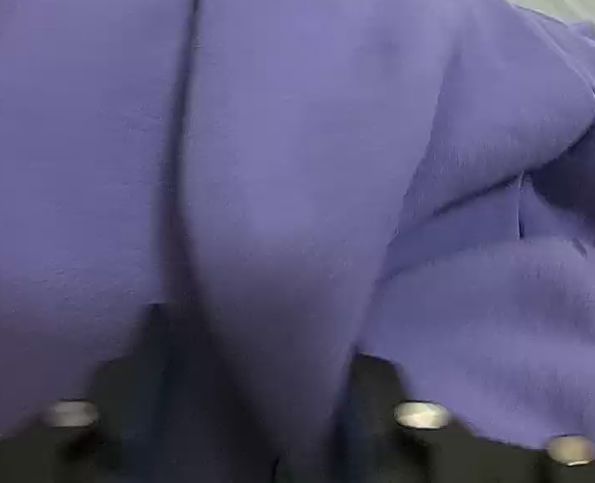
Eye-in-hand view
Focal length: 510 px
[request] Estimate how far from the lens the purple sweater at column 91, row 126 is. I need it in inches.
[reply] approx. 5.4 inches
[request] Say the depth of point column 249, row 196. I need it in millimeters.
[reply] approx. 117 millimeters
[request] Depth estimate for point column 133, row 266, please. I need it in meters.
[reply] approx. 0.130 meters
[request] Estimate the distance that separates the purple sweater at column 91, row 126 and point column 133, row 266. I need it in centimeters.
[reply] approx. 4.4 centimeters
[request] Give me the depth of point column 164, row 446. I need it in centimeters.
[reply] approx. 11.7 centimeters
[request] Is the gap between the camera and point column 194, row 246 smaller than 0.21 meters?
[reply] yep
